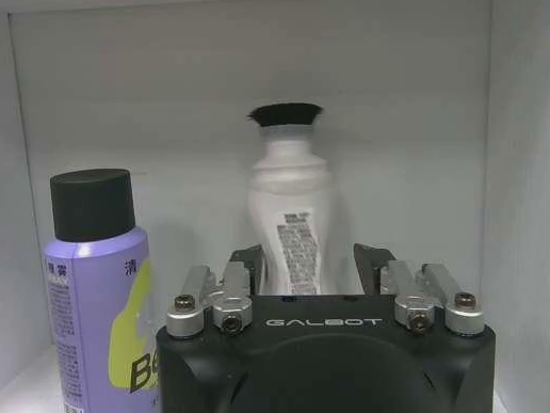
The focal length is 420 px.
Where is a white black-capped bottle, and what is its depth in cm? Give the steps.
Location: (288, 205)
Edges: (248, 200), (330, 197)
Span in pixels = √((330 - 248)² + (200 - 197)²) = 82 px
Physical span ≈ 3.7 cm
Depth = focal length · physical span / span in pixels = 420 · 3.7 / 82 = 19.0 cm
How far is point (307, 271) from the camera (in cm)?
18.3
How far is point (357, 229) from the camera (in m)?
0.240
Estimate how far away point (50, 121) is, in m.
0.245
